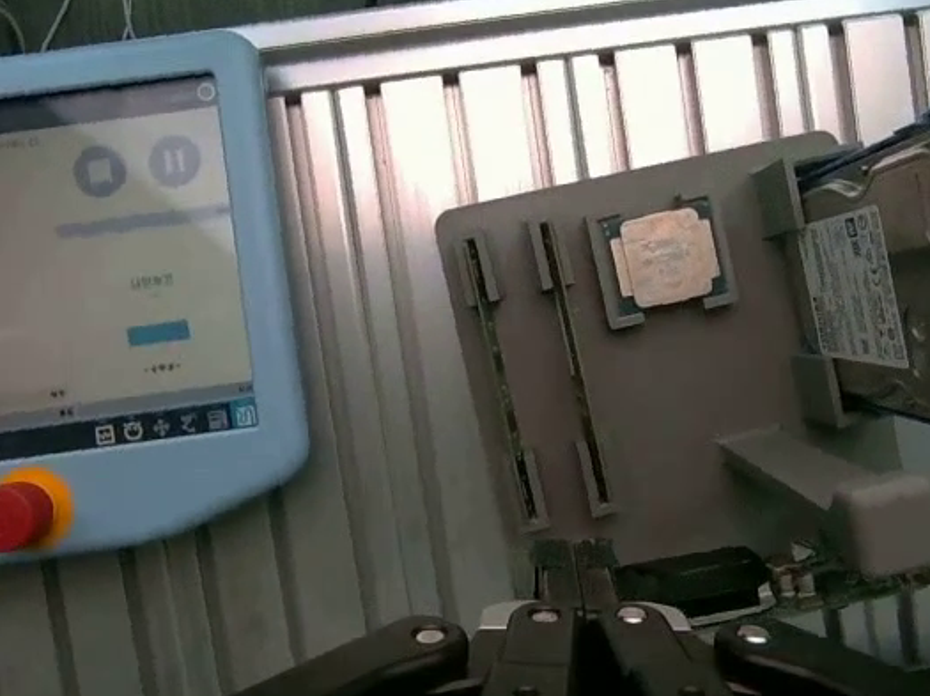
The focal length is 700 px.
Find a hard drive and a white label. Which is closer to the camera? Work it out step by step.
Hard drive: pixel (907, 254), depth ~ 24.1 cm
White label: pixel (844, 254), depth ~ 28.5 cm
Compare the depths: 24.1 < 28.5
Closer to the camera: hard drive
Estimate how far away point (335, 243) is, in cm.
35.0
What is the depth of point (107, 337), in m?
0.315
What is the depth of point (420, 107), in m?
0.350
